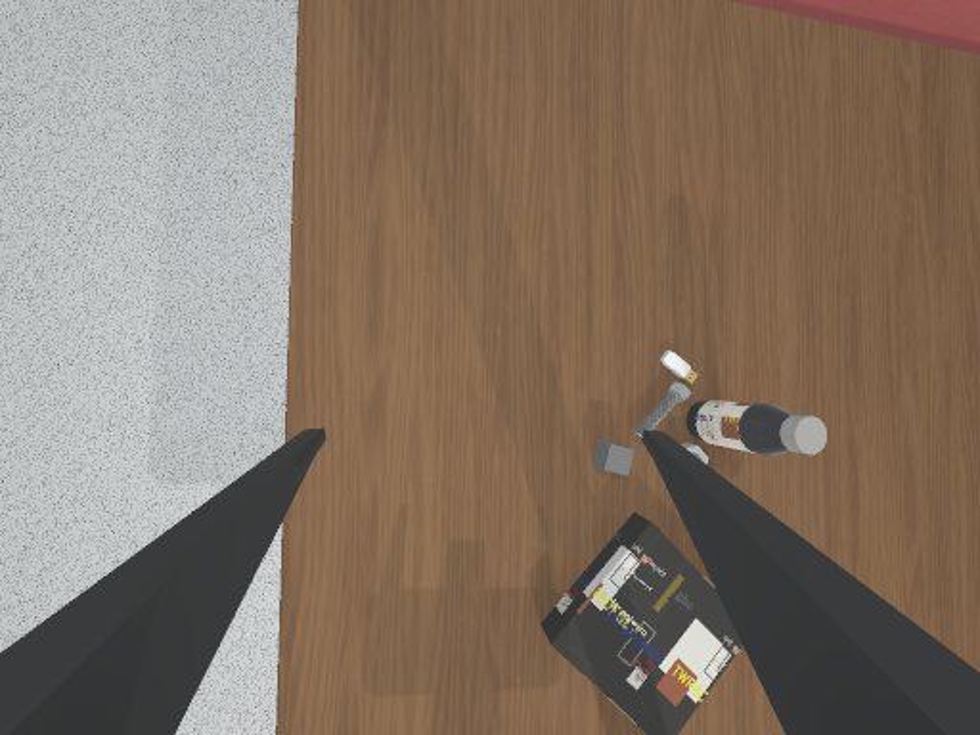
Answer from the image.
Query: Is the point at x=466, y=186 left or right of the gripper, and by how much? Measure in metres. No need to be exact.
Result: 0.02 meters to the left.
Query: How much more must the gripper move forward for its fingers to be level with the bottle? Measure in metres. No need to be exact.
Result: Roughly 0.17 meters.
Query: How much reach is still needed along the approach axis to get level with the cube at x=613, y=458? Measure in metres. No need to be exact.
Result: Roughly 0.19 meters.
Query: teleop check: sideways distance from claw to the bottle? Measure in metres. No need to be exact.
Result: 0.23 meters to the right.
Query: How far is the cube at x=613, y=458 laterally from where the fingertips are? Measure in metres. No need to be exact.
Result: 0.12 meters to the right.
Query: The box at x=645, y=628 — how much sideways and how much up or down to line up? Measure in metres. No need to be exact.
Result: 0.15 meters to the right; 0.30 meters down.
Query: Work out how the tool tip must move in its own frame to touch the point at x=647, y=477. Measure in metres. No need to be exact.
Result: 0.17 meters to the right; 0.19 meters down; 0.21 meters forward.
Query: Distance from the end of the fingers to the plug, please. Measure in metres. No need to be exact.
Result: Roughly 0.34 meters.
